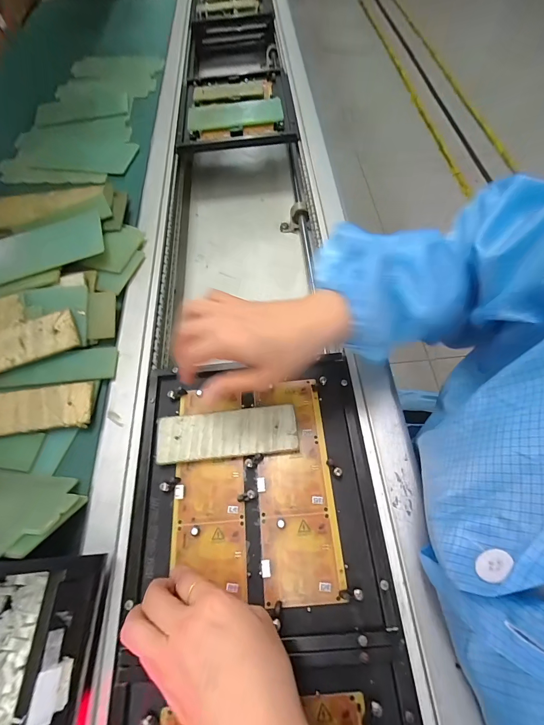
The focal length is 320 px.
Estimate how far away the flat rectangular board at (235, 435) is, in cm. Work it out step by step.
Edges: (156, 441), (297, 428)
True size: about 15.2 cm
Apparent size = sqrt((297 - 156)^2 + (441 - 428)^2) = 142 px
Distance from the camera = focal length * true size / apparent size = 320 * 15.2 / 142 = 34.3 cm
